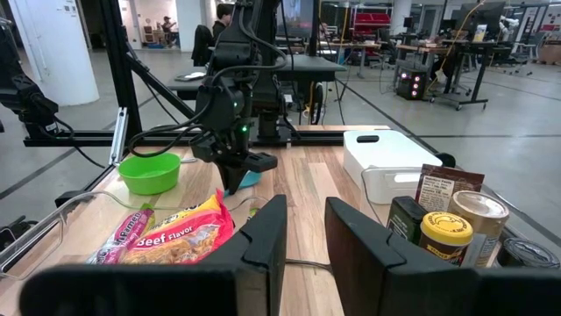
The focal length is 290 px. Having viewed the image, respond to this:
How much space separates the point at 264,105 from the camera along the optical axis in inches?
28.92

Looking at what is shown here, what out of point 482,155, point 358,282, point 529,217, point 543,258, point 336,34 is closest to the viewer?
point 358,282

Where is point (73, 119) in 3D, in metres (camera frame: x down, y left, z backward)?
(-0.466, 2.432, -3.311)

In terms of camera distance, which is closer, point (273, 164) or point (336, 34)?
point (273, 164)

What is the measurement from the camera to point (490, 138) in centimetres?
337.3

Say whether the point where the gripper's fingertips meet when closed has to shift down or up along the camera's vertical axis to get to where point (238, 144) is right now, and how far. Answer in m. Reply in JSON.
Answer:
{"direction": "up", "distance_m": 0.044}

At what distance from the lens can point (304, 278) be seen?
38.1 cm

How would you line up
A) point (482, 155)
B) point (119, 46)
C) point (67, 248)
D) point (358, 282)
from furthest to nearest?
point (482, 155)
point (119, 46)
point (67, 248)
point (358, 282)

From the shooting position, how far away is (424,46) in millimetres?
4412

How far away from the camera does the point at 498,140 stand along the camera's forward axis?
3.32m

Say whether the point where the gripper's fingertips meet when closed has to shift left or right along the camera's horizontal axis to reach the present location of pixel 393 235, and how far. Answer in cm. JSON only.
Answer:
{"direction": "right", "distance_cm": 1.8}

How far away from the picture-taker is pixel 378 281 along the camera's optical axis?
62 millimetres

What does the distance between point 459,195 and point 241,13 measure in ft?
1.43

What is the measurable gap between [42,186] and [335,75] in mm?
2549

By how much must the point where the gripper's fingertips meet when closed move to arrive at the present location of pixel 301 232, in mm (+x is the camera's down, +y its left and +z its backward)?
(100, -24, -359)

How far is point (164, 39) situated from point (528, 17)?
6.37 meters

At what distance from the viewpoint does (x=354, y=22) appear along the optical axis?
497.9cm

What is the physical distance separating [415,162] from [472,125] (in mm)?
3949

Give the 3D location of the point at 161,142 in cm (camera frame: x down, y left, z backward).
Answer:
(-4.7, 32.8, -78.4)

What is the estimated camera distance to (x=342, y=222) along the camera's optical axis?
3.24 inches

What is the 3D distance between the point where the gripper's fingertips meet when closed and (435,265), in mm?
56

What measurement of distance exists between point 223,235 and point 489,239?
30.9cm

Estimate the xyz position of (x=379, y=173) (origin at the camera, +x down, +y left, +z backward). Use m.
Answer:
(0.025, -0.178, -0.511)

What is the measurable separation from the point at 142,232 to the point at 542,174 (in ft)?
11.12

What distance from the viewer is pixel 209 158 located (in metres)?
0.48

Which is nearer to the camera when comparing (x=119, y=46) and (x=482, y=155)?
(x=119, y=46)

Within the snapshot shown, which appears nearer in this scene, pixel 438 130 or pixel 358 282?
pixel 358 282
